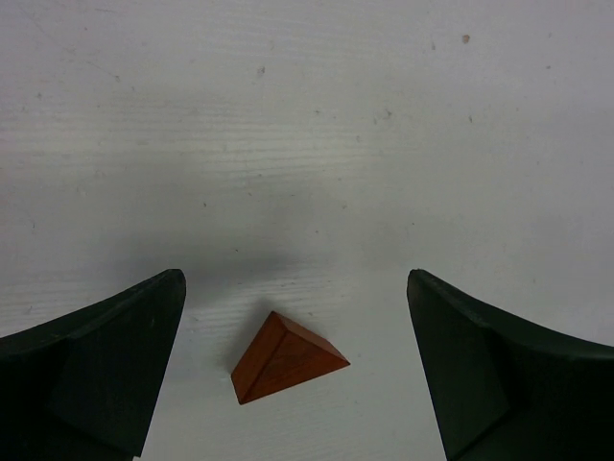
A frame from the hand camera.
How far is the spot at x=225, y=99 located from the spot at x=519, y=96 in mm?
200

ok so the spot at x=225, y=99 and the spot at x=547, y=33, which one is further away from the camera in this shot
spot at x=547, y=33

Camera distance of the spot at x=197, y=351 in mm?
200

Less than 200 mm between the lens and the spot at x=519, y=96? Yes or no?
no

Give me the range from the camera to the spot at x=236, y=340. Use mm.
207

